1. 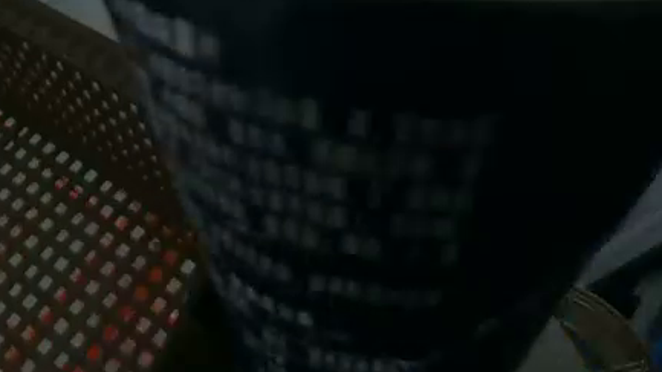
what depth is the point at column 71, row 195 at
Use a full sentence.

The distance from the camera to the point at column 71, row 195 comes out to 26.3 cm.

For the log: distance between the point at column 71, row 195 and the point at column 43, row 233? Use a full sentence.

Going straight from the point at column 71, row 195 to the point at column 43, row 233 covers 2.4 cm.

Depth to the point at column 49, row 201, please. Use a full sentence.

The distance between the lens and the point at column 49, row 201 is 26.3 cm.

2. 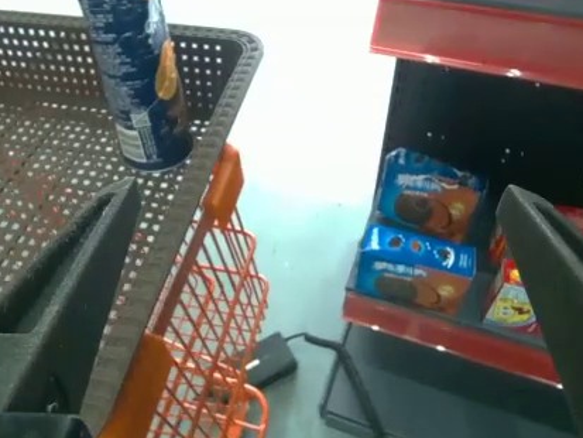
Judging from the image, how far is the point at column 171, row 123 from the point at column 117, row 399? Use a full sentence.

Measured in 3D, the distance from the point at column 171, row 123 to the point at column 117, row 399 is 22.7 cm.

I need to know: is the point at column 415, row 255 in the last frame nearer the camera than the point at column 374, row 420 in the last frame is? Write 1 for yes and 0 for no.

1

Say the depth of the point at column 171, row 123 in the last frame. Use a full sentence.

The distance from the camera to the point at column 171, row 123 in the last frame comes out to 36.6 cm.

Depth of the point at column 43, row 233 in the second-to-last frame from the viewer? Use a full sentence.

The estimated depth of the point at column 43, row 233 in the second-to-last frame from the camera is 25.5 cm.

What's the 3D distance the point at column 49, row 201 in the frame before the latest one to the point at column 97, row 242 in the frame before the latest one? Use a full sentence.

The real-world distance between the point at column 49, row 201 in the frame before the latest one and the point at column 97, row 242 in the frame before the latest one is approximately 3.9 cm.

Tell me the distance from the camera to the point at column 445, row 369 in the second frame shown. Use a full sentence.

The depth at the point at column 445, row 369 in the second frame shown is 107.7 cm.

